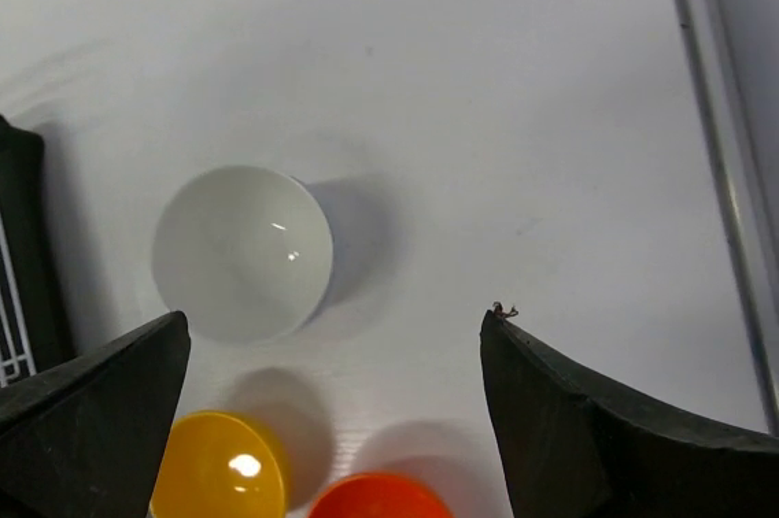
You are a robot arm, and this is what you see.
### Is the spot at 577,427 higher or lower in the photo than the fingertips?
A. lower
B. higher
A. lower

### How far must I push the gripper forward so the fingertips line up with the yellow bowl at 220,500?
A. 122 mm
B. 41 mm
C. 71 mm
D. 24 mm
B. 41 mm

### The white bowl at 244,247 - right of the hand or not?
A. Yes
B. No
B. No

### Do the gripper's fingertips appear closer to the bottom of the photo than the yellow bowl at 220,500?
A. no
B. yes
A. no

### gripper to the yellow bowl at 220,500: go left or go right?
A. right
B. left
B. left

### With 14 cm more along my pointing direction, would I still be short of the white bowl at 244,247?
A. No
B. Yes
B. Yes

